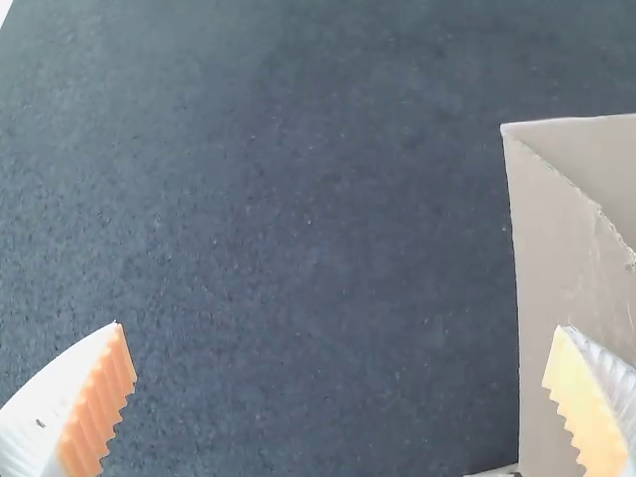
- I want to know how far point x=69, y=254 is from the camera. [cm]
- About 34.2 cm
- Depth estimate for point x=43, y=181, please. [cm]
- About 37.3 cm
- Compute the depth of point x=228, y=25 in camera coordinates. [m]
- About 0.425 m
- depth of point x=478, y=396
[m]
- About 0.279 m
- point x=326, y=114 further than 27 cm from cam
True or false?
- True
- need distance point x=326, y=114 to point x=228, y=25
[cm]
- About 13.5 cm
